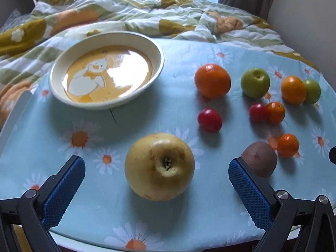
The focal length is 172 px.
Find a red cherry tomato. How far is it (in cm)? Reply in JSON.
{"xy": [210, 120], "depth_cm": 21.4}
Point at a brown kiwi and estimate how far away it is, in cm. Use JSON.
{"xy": [260, 158], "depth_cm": 16.6}
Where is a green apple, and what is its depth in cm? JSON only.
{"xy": [255, 82], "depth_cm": 23.8}
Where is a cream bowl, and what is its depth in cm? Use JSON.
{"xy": [75, 103], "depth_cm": 20.8}
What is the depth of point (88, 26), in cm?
68.9
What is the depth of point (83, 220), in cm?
14.9
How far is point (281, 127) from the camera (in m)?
0.23
